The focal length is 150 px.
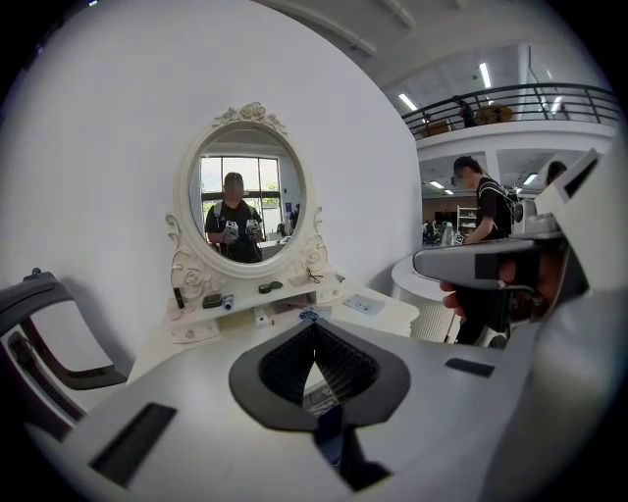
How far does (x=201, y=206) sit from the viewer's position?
0.44 metres

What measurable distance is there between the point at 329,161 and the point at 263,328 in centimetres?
78.6

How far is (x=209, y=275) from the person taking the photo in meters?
0.47

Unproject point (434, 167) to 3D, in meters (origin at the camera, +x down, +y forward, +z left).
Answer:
(-2.155, 2.940, -3.138)

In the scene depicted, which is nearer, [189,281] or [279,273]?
[189,281]

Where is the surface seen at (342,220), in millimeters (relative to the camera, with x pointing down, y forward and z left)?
(-156, 766, -153)

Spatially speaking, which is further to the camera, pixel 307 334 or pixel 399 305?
pixel 399 305

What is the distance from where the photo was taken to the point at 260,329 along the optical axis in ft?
1.46

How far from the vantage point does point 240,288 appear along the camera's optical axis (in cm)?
52.6

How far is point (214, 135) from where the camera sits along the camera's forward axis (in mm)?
401

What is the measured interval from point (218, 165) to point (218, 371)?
0.66m

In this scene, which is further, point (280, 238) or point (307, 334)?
point (280, 238)

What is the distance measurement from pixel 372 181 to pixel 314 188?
477 mm

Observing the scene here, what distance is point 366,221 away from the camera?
877 mm

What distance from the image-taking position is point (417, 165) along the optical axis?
1335 millimetres

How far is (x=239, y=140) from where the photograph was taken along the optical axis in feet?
1.54

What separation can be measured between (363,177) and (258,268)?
2.544ft
